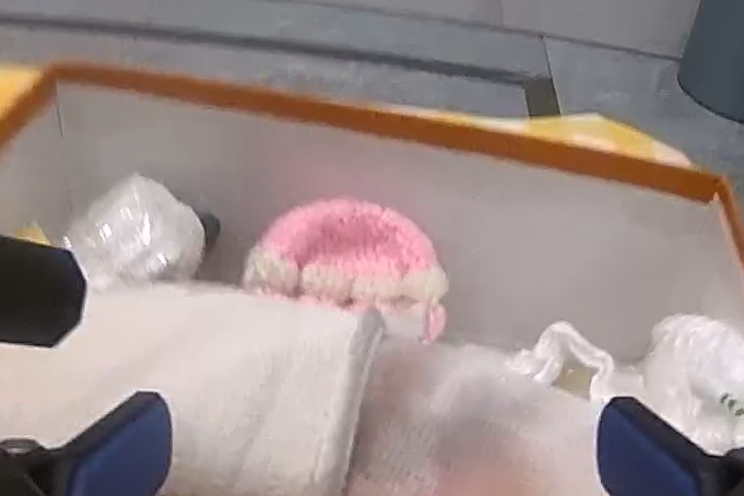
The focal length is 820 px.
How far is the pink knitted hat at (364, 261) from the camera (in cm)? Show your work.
True size ≈ 7.8 cm
Edges: (265, 232), (448, 287)
Apparent size = √((448 − 265)² + (287 − 232)²) = 191 px
Depth = focal length × true size ÷ apparent size = 820 × 7.8 ÷ 191 = 33.5 cm
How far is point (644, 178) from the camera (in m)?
0.322
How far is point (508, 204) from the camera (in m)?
0.332
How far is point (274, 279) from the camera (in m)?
0.328
